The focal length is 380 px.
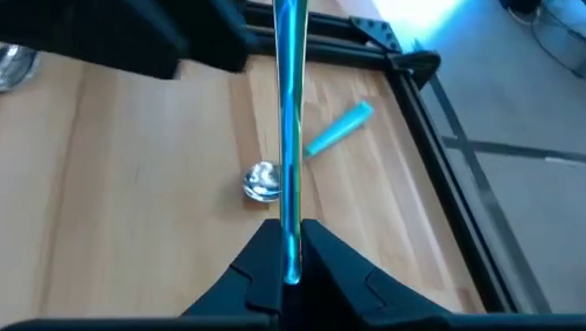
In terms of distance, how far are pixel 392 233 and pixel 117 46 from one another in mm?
308

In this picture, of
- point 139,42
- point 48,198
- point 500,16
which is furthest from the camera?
point 500,16

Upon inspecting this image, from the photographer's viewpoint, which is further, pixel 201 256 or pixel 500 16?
pixel 500 16

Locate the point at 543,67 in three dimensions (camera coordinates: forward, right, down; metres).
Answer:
(2.767, 1.716, -0.672)

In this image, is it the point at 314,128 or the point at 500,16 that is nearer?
the point at 314,128

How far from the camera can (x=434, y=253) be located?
36.2cm

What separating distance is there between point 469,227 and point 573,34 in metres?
3.461

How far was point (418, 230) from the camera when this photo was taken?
371 mm

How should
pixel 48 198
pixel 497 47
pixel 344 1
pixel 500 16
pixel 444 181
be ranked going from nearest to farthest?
pixel 48 198, pixel 444 181, pixel 344 1, pixel 497 47, pixel 500 16

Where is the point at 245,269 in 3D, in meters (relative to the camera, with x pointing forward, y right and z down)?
(0.072, -0.009, 0.020)

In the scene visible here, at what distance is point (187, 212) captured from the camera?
0.991 feet

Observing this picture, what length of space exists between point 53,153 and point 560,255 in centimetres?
201.3

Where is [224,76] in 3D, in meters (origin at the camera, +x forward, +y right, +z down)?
(0.407, -0.074, -0.095)

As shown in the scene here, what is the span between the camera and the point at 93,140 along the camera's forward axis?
0.310 m

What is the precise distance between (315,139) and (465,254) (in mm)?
179

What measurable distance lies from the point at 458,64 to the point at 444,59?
9.5 cm

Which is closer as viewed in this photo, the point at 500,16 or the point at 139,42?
the point at 139,42

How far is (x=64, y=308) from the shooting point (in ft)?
0.763

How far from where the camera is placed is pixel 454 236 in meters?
0.381

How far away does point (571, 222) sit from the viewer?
6.153 ft

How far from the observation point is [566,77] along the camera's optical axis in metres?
2.775

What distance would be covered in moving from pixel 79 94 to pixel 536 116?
259.7 cm

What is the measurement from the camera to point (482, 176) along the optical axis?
6.130 ft
